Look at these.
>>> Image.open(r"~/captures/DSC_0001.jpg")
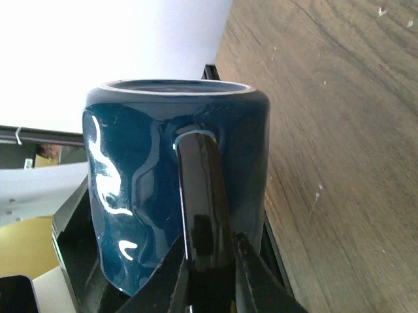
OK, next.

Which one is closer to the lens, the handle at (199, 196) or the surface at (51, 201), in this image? The handle at (199, 196).
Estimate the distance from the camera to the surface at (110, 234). Around 4.1 inches.
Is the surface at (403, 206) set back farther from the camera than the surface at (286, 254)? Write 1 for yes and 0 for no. 0
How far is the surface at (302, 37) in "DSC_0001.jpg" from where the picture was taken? Around 10.4 inches.
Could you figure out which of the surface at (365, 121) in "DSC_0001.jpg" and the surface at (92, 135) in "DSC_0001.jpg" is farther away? The surface at (365, 121) in "DSC_0001.jpg".
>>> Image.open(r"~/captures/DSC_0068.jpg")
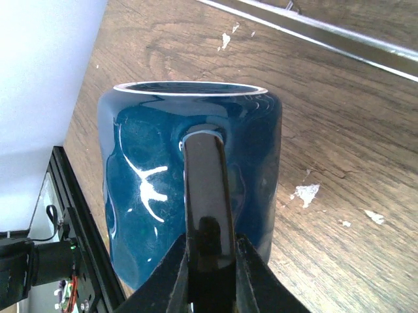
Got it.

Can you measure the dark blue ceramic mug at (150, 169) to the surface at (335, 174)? Around 5.1 inches.
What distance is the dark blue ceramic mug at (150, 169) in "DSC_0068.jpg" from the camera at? Around 3.6 inches.
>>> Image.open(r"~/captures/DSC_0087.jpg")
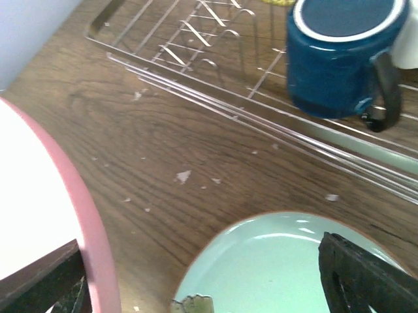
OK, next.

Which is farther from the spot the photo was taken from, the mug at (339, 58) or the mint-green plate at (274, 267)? The mint-green plate.
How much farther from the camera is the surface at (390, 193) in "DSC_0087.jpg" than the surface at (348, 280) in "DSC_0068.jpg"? 2.8 inches.
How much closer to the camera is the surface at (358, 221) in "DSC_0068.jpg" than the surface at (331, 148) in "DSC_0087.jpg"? 4.1 inches.
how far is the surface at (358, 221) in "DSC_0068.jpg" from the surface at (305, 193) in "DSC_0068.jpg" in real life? Around 1.5 inches.
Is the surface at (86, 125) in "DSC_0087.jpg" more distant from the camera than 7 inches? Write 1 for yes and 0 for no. 1
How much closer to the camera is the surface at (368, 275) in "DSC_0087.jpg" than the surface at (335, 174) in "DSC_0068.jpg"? 3.9 inches.
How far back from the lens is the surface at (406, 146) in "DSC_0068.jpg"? Around 5.6 inches.
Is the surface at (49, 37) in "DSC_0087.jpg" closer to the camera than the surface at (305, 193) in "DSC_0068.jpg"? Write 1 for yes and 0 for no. 0
